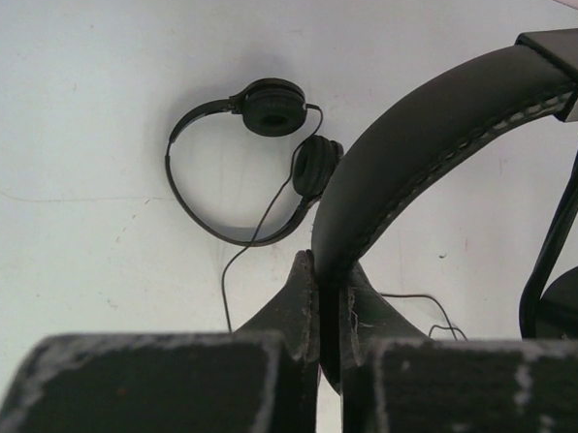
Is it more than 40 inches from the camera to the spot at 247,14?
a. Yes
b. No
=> b
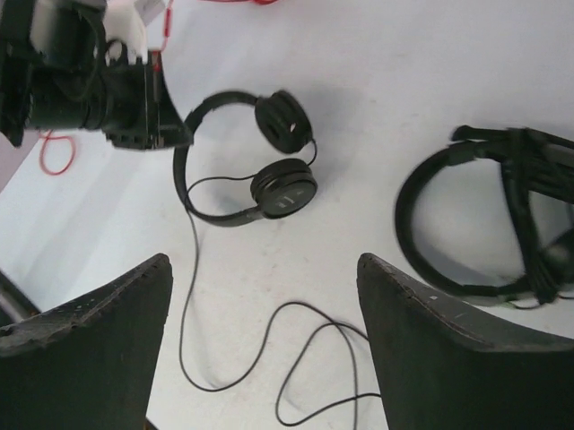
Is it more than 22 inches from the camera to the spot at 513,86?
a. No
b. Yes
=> a
